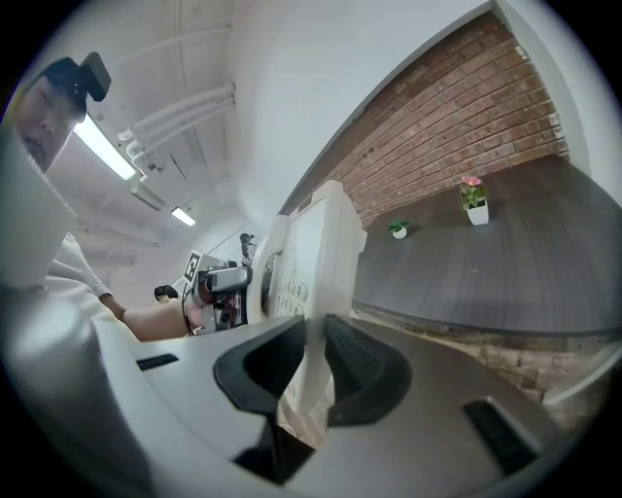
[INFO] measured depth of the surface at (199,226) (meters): 3.781
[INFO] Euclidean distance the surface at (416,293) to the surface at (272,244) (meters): 0.404
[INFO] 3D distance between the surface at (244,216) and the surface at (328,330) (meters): 4.999
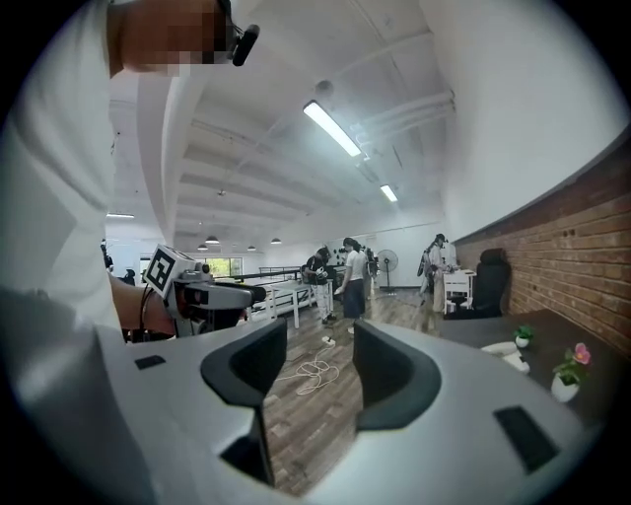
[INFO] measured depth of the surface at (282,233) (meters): 5.185
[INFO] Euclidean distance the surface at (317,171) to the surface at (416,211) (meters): 3.328
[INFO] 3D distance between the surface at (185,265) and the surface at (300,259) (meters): 4.646
